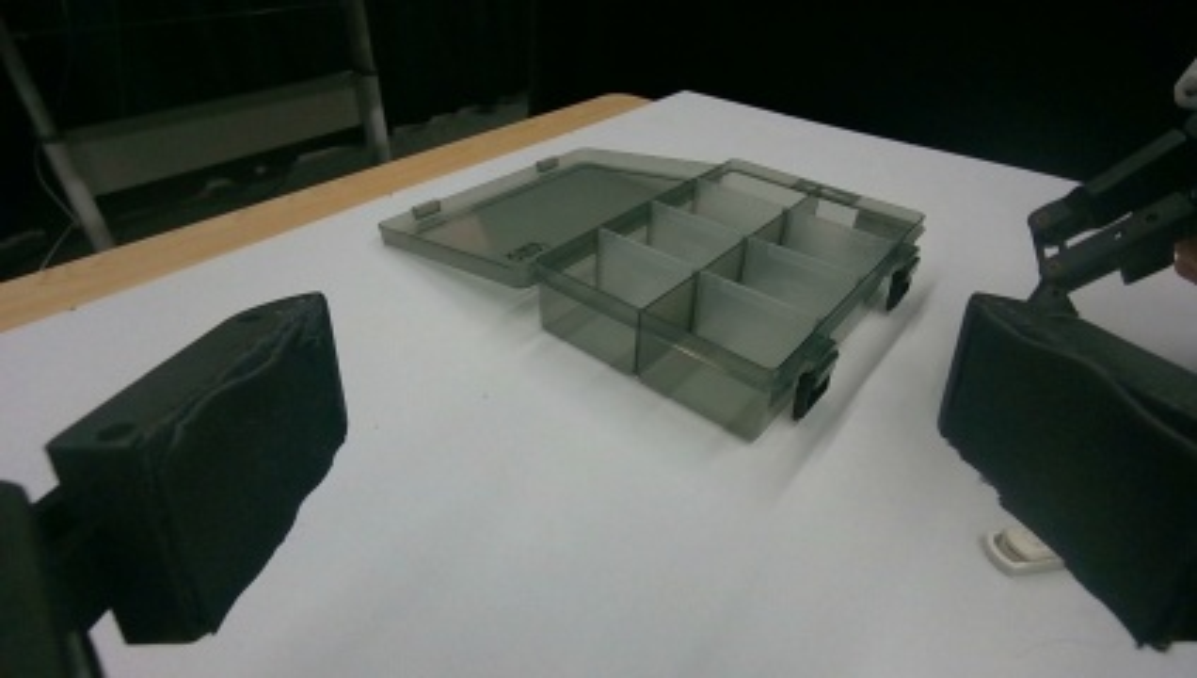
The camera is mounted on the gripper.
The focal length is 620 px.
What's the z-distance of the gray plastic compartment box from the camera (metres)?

0.290

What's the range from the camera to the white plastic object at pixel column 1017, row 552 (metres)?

0.220

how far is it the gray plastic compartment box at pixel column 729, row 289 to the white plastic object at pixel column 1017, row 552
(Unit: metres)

0.152

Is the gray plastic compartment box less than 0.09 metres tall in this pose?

yes

